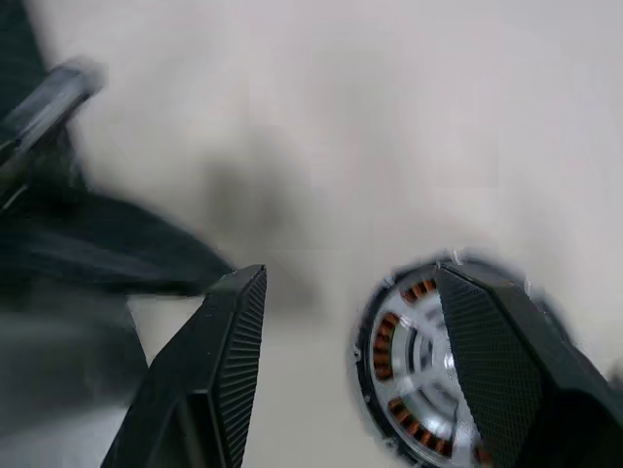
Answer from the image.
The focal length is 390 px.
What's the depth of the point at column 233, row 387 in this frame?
Estimated at 0.067 meters.
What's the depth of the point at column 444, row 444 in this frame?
Estimated at 0.149 meters.
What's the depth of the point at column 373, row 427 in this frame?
Estimated at 0.159 meters.
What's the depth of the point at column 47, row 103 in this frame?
Estimated at 0.131 meters.
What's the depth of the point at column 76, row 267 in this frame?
Estimated at 0.121 meters.
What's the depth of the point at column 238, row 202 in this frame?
Estimated at 0.210 meters.
